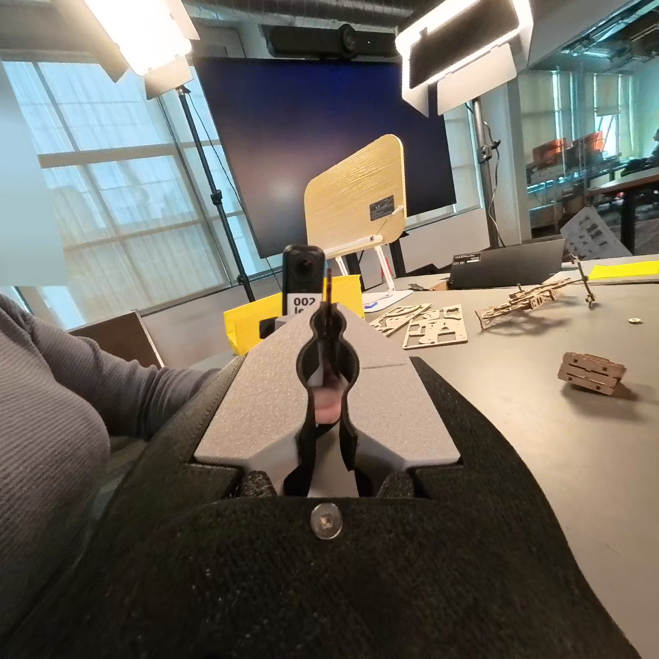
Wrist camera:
**Question:** camera to the grey table at <542, 439> distance pls
A) 48cm
B) 20cm
C) 31cm
D) 13cm
**Answer:** B

**Question:** camera to the wooden block assembly at <590, 372> distance pls
A) 36cm
B) 58cm
C) 14cm
D) 23cm
**Answer:** D

**Question:** camera to the yellow bin at <249, 324> distance pls
A) 100cm
B) 51cm
C) 196cm
D) 26cm
**Answer:** B

**Question:** camera to the part-built wooden model at <524, 299> distance pls
A) 39cm
B) 19cm
**Answer:** A

**Question:** camera to the spot at <298, 426> distance pls
A) 7cm
B) 4cm
**Answer:** A

